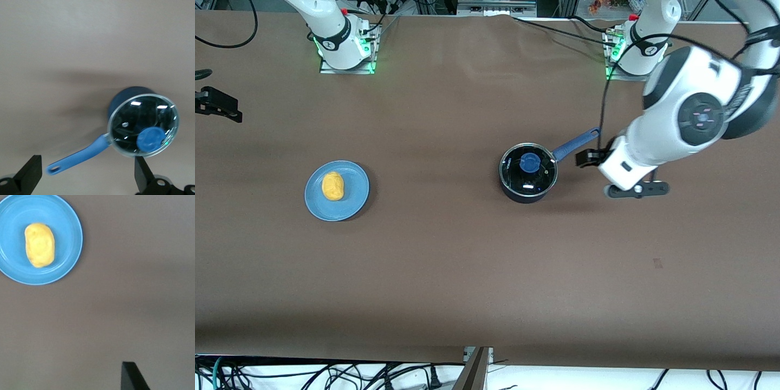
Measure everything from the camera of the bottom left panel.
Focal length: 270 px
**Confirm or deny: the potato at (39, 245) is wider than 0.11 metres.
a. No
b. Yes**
a. No

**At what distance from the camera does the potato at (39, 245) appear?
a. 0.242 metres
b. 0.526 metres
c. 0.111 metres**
b. 0.526 metres

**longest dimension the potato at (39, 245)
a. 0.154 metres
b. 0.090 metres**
b. 0.090 metres

